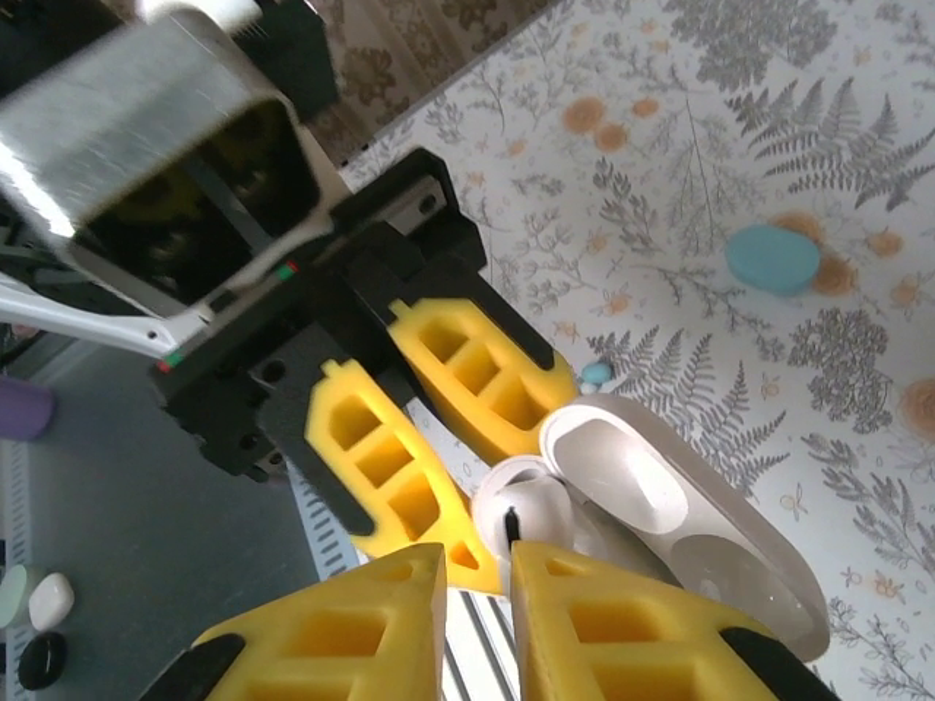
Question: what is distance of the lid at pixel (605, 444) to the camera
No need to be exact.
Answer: about 10 cm

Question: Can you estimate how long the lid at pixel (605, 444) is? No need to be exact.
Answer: about 6 cm

